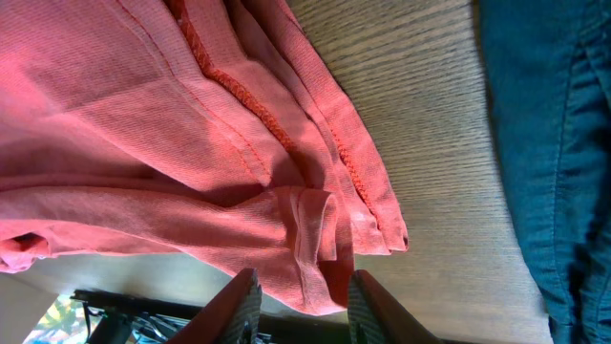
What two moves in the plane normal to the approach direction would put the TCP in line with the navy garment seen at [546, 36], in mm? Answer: Right 59 mm, then up 70 mm.
